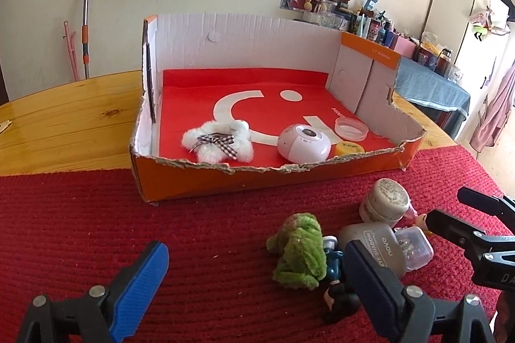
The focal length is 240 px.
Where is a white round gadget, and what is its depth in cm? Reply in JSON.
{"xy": [305, 144], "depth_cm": 18.8}
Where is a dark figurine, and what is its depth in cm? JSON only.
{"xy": [341, 299], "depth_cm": 10.8}
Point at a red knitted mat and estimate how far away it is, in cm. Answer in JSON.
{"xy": [101, 242], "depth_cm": 12.9}
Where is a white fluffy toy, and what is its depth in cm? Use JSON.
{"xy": [218, 142], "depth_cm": 18.4}
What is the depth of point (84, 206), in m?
0.145
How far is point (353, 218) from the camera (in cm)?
17.5
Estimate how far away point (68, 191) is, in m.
0.151
